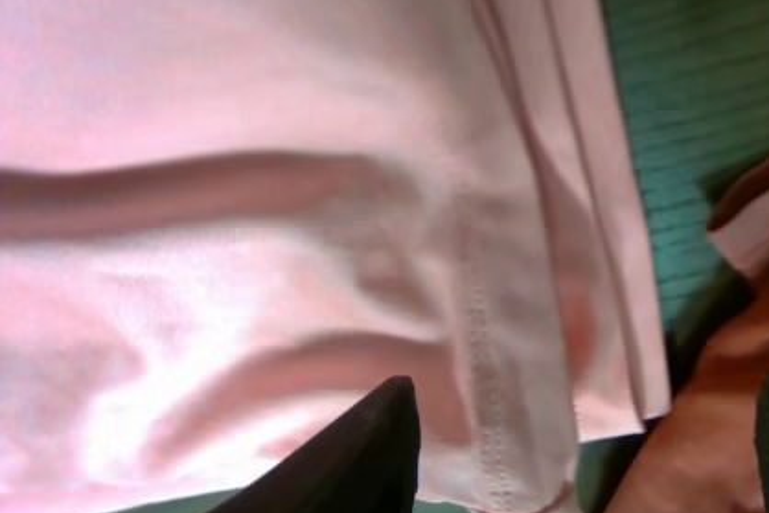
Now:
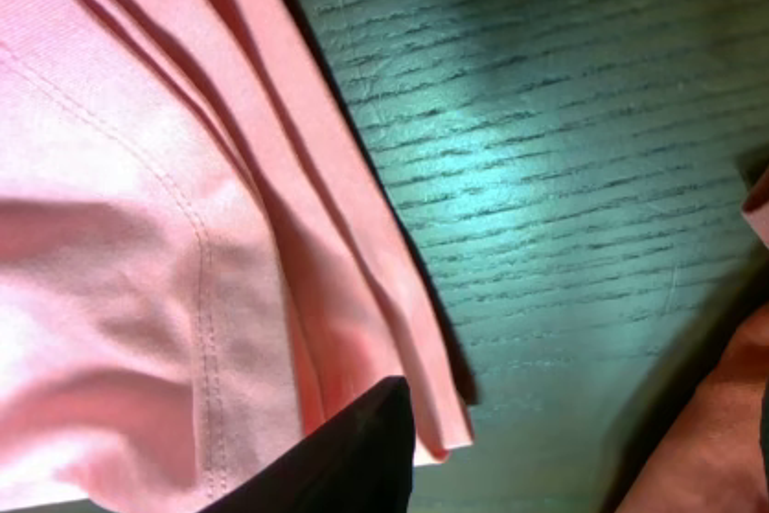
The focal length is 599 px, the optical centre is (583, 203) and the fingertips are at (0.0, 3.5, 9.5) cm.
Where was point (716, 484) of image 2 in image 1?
[692, 492]
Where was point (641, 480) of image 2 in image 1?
[622, 490]
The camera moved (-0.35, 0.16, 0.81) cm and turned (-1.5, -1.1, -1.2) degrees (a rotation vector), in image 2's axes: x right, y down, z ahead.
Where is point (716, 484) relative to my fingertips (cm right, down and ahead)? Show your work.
Match in image 1: (692, 492)
Lens distortion: small
Corrected for the turn = (692, 492) rotated by (1.5, 1.1, 1.2) degrees = (697, 476)
Parallax in x = 697 - 716 = -19 px
Pixels from centre = 697 - 583 = 114 px
Depth = (focal length × move right - pixels from centre × move ahead) / parallax = (599 × (-0.35) - 114 × 0.81) / (-19) = (-209.65 - 92.34) / (-19) = -301.99 / (-19) = 15.9 cm
Right of the camera = (x - centre x) × depth / focal length = (716 - 583) × 15.9 / 599 = 3.5 cm
Down from the camera = (y - centre y) × depth / focal length = (484 - 203) × 15.9 / 599 = 7.5 cm
Offset = (right, down, depth) - fingertips = (3.5, 7.5, 15.9) - (0.0, 3.5, 9.5) = (3.5, 4.0, 6.4) cm
Between the fingers? no
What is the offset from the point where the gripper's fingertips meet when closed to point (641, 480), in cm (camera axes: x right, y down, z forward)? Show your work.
Match in image 1: (622, 490)
Lens distortion: small
Corrected for the turn = (622, 490) rotated by (1.5, 1.1, 1.2) degrees = (627, 472)
Parallax in x = 627 - 641 = -14 px
Pixels from centre = 627 - 583 = 44 px
Depth = (focal length × move right - pixels from centre × move ahead) / parallax = (599 × (-0.35) - 44 × 0.81) / (-14) = (-209.65 - 35.64) / (-14) = -245.29 / (-14) = 17.5 cm
Right of the camera = (x - centre x) × depth / focal length = (641 - 583) × 17.5 / 599 = 1.7 cm
Down from the camera = (y - centre y) × depth / focal length = (480 - 203) × 17.5 / 599 = 8.1 cm
Offset = (right, down, depth) - fingertips = (1.7, 8.1, 17.5) - (0.0, 3.5, 9.5) = (1.7, 4.6, 8.0) cm
Between the fingers? no
